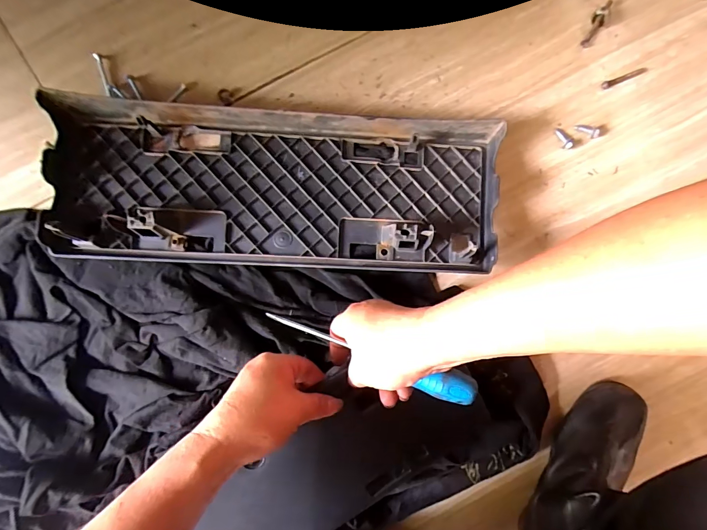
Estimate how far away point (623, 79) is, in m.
0.442
